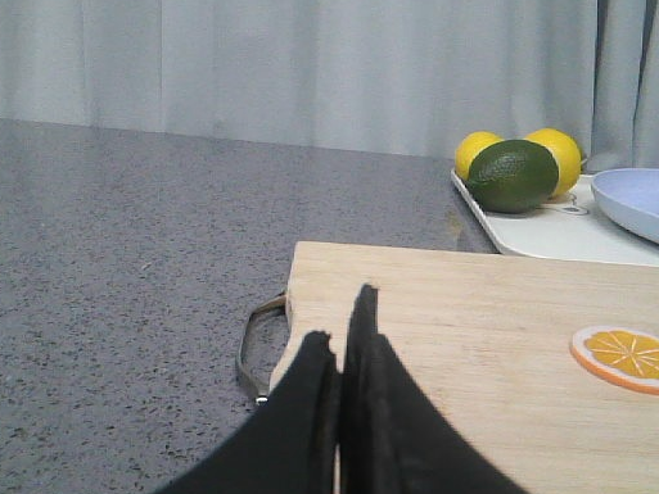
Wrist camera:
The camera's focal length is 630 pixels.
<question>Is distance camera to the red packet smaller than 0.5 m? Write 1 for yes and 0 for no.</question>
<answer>no red packet in this image</answer>
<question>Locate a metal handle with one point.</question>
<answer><258, 340></answer>
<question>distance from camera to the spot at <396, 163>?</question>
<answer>approximately 0.733 m</answer>
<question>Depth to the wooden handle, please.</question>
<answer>not found</answer>
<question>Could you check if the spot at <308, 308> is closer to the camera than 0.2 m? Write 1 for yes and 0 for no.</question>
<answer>0</answer>
